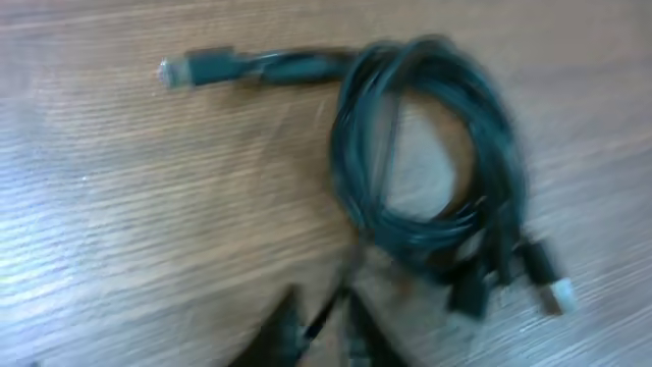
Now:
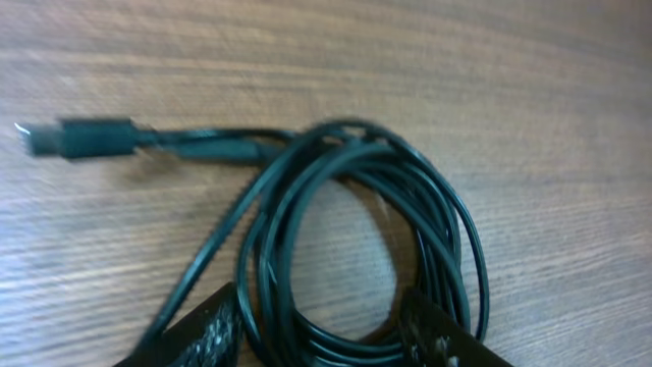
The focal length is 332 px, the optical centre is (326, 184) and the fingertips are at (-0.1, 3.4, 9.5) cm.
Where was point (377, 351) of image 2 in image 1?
[448, 224]
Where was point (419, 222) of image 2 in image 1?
[471, 115]
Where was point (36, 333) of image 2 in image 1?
[192, 223]
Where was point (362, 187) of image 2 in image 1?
[419, 92]
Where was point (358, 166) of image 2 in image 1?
[415, 70]
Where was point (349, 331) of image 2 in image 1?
[422, 213]
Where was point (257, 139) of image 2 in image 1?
[324, 57]
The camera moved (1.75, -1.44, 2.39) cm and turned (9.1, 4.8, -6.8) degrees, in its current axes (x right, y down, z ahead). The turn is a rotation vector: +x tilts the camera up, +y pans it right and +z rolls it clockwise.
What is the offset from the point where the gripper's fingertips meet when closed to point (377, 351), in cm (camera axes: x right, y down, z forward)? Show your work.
Match in image 1: (448, 224)
Lens distortion: small
Without the rotation = (448, 224) rotated by (-9.1, -4.8, 6.8) degrees = (412, 290)
Disparity in y = 290 - 351 = -61 px
Pixels from centre = 290 - 184 = 106 px
Depth = (focal length * move down - pixels from centre * move ahead) / disparity = (332 * (-1.44) - 106 * 2.39) / (-61) = (-478.08 - 253.34) / (-61) = -731.42 / (-61) = 12.0 cm
Right of the camera = (x - centre x) * depth / focal length = (377 - 326) * 12.0 / 332 = 1.8 cm
Down from the camera = (y - centre y) * depth / focal length = (351 - 184) * 12.0 / 332 = 6.0 cm
Offset = (right, down, depth) - fingertips = (1.8, 6.0, 12.0) - (-0.1, 3.4, 9.5) = (1.9, 2.6, 2.5) cm
Between the fingers? no
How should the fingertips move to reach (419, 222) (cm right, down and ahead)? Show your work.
Match in image 1: (471, 115)
Lens distortion: small
Without the rotation = (471, 115) rotated by (-9.1, -4.8, 6.8) degrees = (441, 185)
Disparity in y = 185 - 222 = -37 px
Pixels from centre = 185 - 184 = 1 px
Depth = (focal length * move down - pixels from centre * move ahead) / disparity = (332 * (-1.44) - 1 * 2.39) / (-37) = (-478.08 - 2.39) / (-37) = -480.47 / (-37) = 13.0 cm
Right of the camera = (x - centre x) * depth / focal length = (419 - 326) * 13.0 / 332 = 3.6 cm
Down from the camera = (y - centre y) * depth / focal length = (222 - 184) * 13.0 / 332 = 1.5 cm
Offset = (right, down, depth) - fingertips = (3.6, 1.5, 13.0) - (-0.1, 3.4, 9.5) = (3.7, -1.9, 3.5) cm
Between the fingers? no
